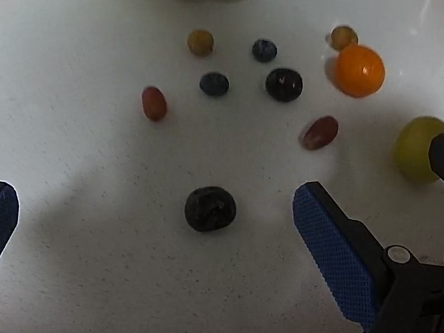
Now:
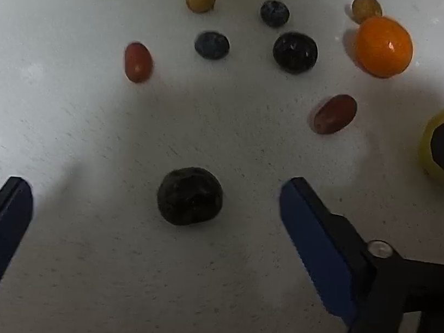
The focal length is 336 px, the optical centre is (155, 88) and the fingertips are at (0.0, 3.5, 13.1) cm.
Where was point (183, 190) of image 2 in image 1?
[204, 204]
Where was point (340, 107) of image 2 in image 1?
[324, 127]
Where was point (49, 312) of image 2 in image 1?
[104, 313]
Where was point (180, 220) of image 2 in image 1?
[204, 228]
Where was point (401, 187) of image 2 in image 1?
[381, 188]
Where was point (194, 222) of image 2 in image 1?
[215, 229]
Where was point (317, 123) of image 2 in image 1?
[306, 142]
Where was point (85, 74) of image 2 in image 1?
[106, 114]
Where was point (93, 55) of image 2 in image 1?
[112, 97]
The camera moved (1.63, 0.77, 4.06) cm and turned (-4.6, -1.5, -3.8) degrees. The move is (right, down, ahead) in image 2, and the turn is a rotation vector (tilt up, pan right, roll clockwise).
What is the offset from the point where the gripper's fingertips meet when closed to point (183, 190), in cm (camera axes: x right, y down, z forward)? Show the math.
Same point in image 1: (204, 204)
Lens distortion: too large to triangulate
Estimated depth ≈ 14.0 cm
Right of the camera ≈ 1.2 cm
Down from the camera ≈ 4.4 cm
Offset = (right, down, depth) − fingertips = (1.2, 4.4, 14.0) − (0.0, 3.5, 13.1) = (1.2, 0.9, 0.9) cm
Between the fingers? maybe
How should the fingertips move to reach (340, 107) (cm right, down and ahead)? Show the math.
Same point in image 1: (324, 127)
Lens distortion: too large to triangulate
Estimated depth ≈ 17.2 cm
Right of the camera ≈ 10.6 cm
Down from the camera ≈ 1.1 cm
Offset = (right, down, depth) − fingertips = (10.6, 1.1, 17.2) − (0.0, 3.5, 13.1) = (10.6, -2.4, 4.1) cm
Between the fingers? no
